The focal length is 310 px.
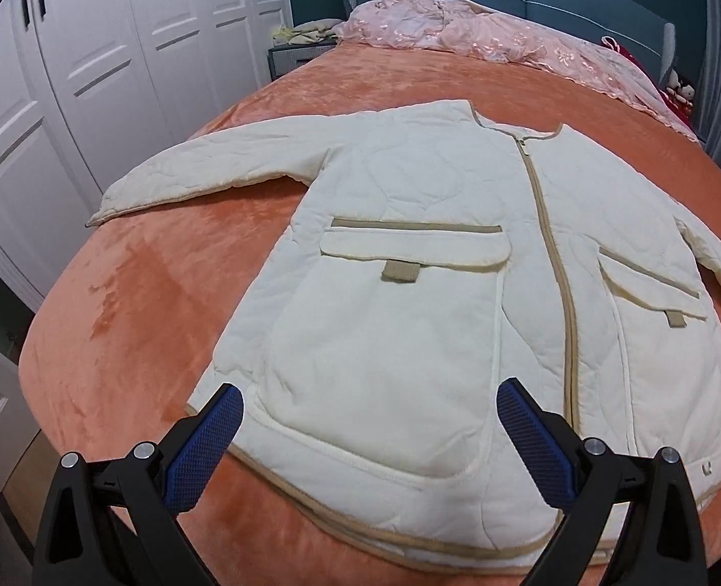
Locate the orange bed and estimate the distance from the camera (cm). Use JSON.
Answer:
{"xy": [164, 286], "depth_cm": 26.5}

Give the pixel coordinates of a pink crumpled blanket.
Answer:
(469, 28)

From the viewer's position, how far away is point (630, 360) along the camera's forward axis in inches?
7.02

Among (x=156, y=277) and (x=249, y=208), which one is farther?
(x=249, y=208)

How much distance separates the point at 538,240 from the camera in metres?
0.261

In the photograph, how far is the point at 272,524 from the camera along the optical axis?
150mm

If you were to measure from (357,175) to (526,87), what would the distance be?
73.2cm

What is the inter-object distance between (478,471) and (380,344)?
106mm

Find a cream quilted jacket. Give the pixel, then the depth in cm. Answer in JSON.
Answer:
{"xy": [418, 245], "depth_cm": 26.0}

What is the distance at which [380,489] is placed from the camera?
0.152 meters

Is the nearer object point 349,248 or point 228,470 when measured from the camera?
point 228,470

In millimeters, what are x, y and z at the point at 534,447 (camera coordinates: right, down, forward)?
(52, 46, 75)

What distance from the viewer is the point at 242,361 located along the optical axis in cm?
21.2

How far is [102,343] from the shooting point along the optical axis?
224 mm

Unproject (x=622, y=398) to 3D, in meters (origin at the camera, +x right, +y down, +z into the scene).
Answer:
(0.197, 0.081, 0.164)

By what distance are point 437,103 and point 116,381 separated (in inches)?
22.01

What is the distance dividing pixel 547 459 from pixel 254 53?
76.38 inches

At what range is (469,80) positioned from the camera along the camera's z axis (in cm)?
65.3

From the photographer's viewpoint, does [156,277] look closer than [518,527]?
No

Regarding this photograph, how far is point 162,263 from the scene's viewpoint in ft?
0.933
